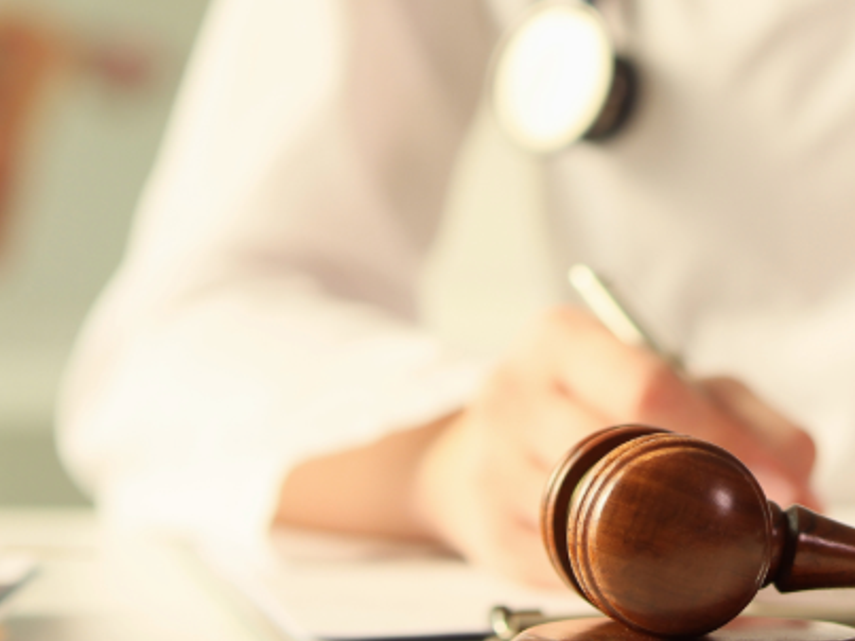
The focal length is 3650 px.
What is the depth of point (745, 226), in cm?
133.7
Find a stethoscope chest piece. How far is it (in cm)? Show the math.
Location: (561, 79)
Edges: (546, 153), (576, 3)
Apparent size = √((576 - 546)² + (153 - 3)²) = 153 px
Actual size ≈ 5.4 cm
Distance from the camera = focal length · actual size / apparent size = 3650 · 5.4 / 153 = 128.8 cm
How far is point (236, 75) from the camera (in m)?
1.344
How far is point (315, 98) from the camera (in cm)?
131.3
